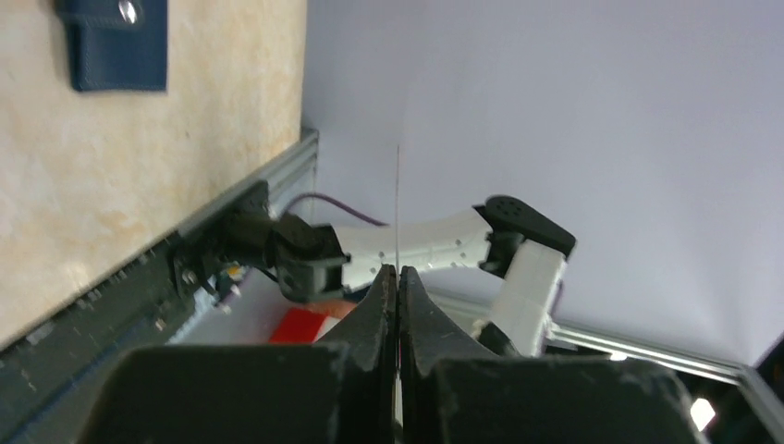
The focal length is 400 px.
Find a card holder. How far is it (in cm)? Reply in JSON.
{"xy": [116, 28], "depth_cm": 25.1}
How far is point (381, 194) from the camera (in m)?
0.754
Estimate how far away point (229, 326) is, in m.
0.555
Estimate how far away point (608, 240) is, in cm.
70.1
